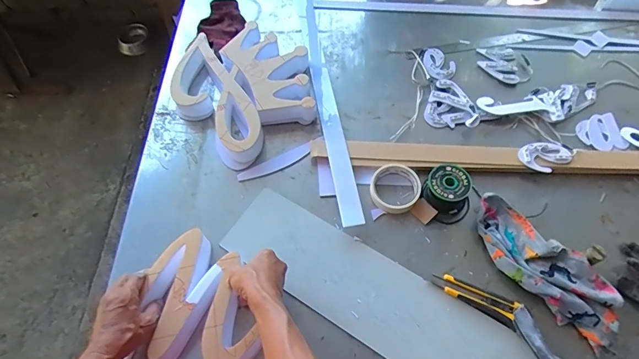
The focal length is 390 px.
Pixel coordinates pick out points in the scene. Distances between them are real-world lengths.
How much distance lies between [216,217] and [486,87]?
61.9 cm

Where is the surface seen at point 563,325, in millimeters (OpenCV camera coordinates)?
(373, 223, 595)

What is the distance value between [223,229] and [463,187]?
42.5 cm

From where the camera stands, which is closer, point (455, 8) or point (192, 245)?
point (192, 245)

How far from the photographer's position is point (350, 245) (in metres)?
0.665

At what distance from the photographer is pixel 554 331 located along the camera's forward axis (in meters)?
0.601

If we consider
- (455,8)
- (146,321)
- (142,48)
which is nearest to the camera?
(146,321)

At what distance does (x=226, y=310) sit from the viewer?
58.0cm

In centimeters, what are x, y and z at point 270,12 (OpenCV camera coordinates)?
(-12.2, -41.9, 97.4)

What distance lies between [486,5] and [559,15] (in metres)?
0.178

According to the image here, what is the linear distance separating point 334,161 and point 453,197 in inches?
8.96

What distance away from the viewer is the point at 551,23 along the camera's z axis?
36.91 inches

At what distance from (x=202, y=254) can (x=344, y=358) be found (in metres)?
0.282

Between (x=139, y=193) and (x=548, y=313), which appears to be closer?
(x=548, y=313)

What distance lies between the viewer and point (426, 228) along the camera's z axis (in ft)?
2.272

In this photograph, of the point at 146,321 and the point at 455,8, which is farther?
the point at 455,8

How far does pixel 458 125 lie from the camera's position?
31.38 inches

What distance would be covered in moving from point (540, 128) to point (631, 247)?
268mm

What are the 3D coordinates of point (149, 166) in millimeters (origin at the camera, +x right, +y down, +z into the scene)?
(-335, -25, 765)

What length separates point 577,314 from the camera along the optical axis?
0.583 m

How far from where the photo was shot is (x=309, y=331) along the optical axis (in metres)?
0.609

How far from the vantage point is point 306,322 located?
61.4 cm

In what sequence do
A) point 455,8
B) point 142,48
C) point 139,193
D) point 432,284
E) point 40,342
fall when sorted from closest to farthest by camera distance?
point 432,284 → point 139,193 → point 455,8 → point 40,342 → point 142,48
